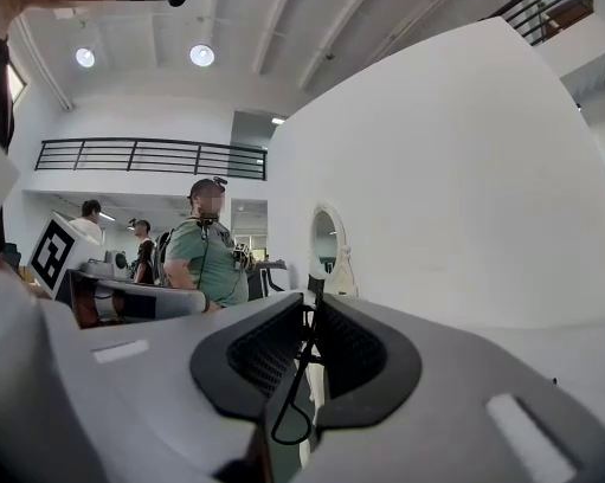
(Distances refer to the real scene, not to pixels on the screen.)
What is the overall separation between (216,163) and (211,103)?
1.84 metres

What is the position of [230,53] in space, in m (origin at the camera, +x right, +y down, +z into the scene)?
(-2.000, -4.683, 2.939)

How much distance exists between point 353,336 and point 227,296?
1.12 m

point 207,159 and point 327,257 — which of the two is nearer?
point 327,257

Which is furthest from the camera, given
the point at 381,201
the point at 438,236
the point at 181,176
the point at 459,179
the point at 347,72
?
the point at 347,72

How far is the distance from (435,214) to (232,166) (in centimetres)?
401.4

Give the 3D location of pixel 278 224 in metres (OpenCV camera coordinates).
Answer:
(-0.378, -0.267, 2.821)

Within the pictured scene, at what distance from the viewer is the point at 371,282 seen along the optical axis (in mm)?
1117

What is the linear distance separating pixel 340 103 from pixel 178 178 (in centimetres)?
342.1

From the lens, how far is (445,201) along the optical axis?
2.113 ft

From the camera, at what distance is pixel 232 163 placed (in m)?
3.67

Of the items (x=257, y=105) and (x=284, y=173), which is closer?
(x=284, y=173)

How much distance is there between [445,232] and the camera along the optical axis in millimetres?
661

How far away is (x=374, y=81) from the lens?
894 mm

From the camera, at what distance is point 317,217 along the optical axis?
5.439ft

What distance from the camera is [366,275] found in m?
1.15

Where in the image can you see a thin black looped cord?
(288, 399)

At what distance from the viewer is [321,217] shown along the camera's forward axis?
5.347ft
